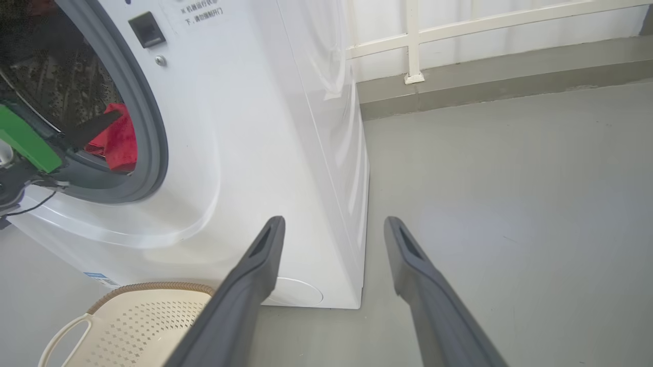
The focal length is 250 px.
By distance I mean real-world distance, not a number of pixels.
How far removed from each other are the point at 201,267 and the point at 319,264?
0.199 meters

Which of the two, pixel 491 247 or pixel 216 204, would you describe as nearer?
pixel 216 204

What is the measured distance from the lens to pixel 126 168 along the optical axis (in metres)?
0.358

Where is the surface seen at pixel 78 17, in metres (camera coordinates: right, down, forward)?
(-0.196, -0.129, 0.183)

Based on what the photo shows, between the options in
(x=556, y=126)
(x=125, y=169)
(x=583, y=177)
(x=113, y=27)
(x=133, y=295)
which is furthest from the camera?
(x=556, y=126)

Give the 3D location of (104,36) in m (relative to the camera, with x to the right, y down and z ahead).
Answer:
(-0.181, -0.118, 0.193)

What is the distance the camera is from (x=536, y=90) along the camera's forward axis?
787 millimetres

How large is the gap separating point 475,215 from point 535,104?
50.2 centimetres

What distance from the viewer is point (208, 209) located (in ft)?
0.985

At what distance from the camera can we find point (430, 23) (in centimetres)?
82.4

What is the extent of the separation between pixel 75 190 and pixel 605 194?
36.40 inches

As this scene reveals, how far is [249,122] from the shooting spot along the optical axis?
0.205 m

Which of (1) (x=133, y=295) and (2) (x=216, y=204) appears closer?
(2) (x=216, y=204)

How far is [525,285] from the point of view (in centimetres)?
39.8

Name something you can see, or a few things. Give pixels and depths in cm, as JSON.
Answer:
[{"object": "washing machine", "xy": [255, 128], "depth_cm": 20.8}]

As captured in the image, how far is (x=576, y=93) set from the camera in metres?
0.745

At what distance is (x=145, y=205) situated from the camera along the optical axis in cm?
34.1

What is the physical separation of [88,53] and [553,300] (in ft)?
3.213
